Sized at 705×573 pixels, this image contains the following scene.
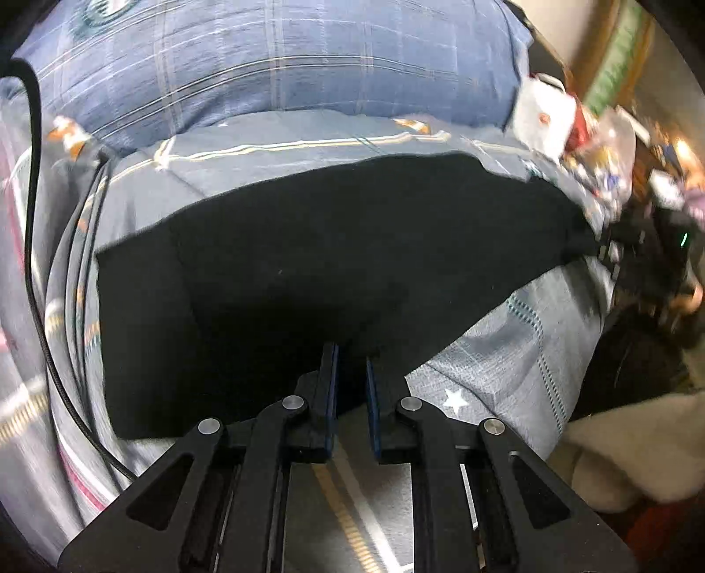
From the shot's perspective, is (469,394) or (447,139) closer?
(469,394)

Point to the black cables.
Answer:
[29, 250]

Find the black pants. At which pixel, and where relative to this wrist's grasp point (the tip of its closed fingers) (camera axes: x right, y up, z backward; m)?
(334, 260), offset (-0.007, 0.049, -0.011)

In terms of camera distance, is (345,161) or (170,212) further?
(345,161)

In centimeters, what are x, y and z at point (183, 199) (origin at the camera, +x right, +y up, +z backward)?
(-13.4, 7.1, -18.0)

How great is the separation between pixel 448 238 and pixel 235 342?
0.15 m

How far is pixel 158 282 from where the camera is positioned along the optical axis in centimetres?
10.7

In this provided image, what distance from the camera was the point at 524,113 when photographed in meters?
0.53

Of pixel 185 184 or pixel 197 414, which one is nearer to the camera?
pixel 197 414

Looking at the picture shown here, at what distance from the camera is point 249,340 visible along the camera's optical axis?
0.374 feet

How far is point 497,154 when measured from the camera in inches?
15.09

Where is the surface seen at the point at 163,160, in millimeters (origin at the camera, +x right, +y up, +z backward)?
(-199, 137, -216)

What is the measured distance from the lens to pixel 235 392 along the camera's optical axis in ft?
0.34

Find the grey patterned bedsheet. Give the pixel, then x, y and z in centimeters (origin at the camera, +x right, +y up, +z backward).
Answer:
(506,366), at (9.9, -4.9, -14.5)

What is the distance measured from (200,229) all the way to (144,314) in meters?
0.05

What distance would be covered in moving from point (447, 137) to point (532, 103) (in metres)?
0.48

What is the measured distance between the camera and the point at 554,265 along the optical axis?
22.3 centimetres

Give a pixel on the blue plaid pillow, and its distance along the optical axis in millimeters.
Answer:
[273, 61], 272 millimeters

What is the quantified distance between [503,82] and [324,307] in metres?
0.83

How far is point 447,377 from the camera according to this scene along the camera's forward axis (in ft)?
0.45

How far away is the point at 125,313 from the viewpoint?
0.10 m
